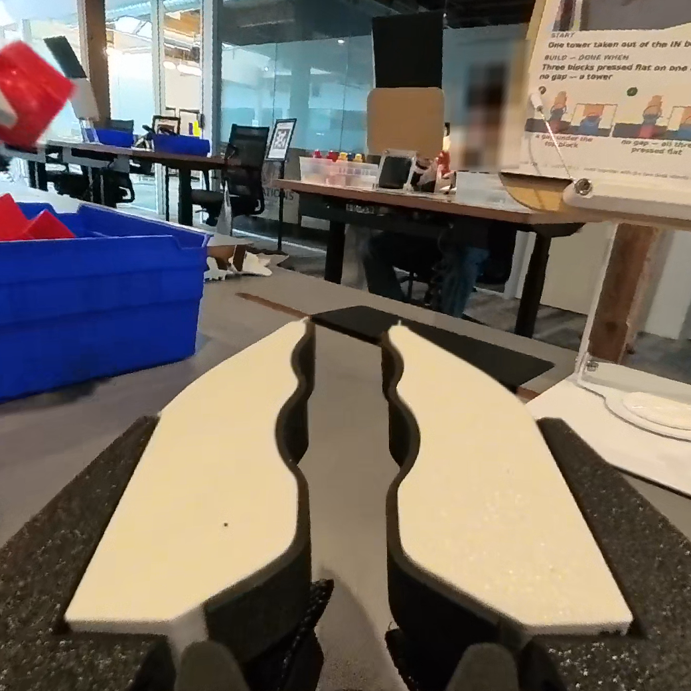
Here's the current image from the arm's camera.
Work out whether point [84, 636] or point [563, 35] is the more distant one.
a) point [563, 35]
b) point [84, 636]
a)
Point [243, 514] to point [74, 105], how far?
a) 283.8 centimetres
b) 398.0 centimetres
b)
point [653, 143] or point [16, 188] nearer to camera
a) point [16, 188]
b) point [653, 143]
b)
How far back from the lens is point [487, 461]?
a) 15.2 centimetres
b) 8.4 centimetres
c) 4.6 centimetres
d) 2.5 centimetres
b)
closer to camera: point [243, 514] or point [74, 105]?
a) point [243, 514]
b) point [74, 105]
a)
